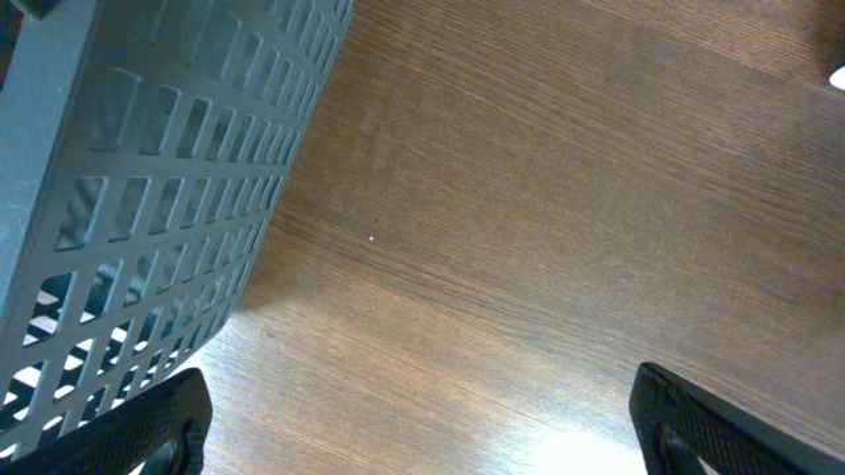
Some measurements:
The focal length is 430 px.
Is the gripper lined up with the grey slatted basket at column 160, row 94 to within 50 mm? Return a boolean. false
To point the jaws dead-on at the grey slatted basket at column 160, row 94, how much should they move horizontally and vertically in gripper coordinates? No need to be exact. 94 mm to the left; 52 mm up
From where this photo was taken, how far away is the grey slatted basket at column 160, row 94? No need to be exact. about 152 mm
